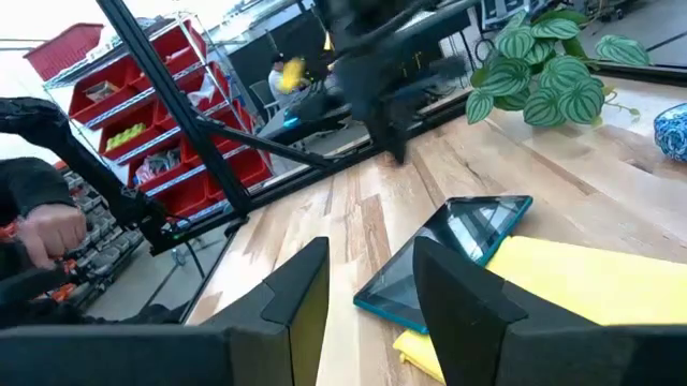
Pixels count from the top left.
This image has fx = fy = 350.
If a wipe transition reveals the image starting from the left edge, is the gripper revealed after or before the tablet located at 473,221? before
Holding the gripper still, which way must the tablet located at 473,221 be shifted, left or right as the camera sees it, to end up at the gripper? left
